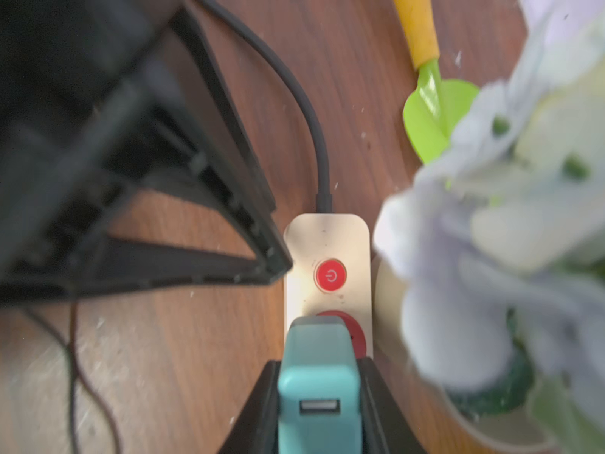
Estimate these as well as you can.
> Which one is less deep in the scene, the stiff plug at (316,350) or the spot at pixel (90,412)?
stiff plug at (316,350)
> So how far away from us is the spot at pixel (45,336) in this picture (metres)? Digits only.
0.142
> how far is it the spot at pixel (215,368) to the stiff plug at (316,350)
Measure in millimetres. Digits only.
99
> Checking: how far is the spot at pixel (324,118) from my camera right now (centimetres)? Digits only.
17.7
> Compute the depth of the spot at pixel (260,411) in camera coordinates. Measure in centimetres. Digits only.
6.5
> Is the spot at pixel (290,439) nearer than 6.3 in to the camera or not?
Yes
